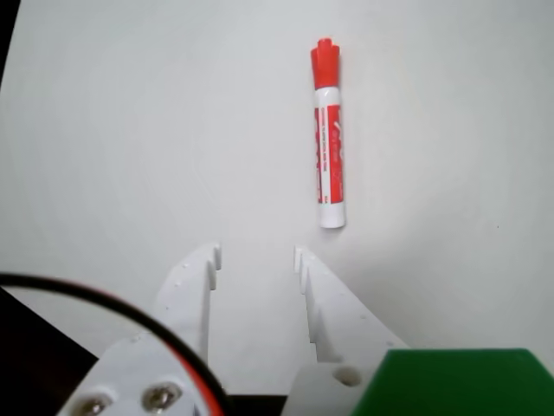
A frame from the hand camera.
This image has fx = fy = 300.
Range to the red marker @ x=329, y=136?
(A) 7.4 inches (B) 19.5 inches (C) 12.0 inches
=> A
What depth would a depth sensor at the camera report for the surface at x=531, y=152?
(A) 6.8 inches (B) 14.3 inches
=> A
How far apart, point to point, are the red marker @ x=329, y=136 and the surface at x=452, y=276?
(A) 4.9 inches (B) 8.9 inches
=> A
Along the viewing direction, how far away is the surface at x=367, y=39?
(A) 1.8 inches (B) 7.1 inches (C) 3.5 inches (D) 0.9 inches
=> B
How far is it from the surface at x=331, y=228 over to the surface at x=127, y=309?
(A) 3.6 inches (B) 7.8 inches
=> B
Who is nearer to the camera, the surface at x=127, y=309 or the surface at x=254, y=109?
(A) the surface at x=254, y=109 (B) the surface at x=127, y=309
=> A
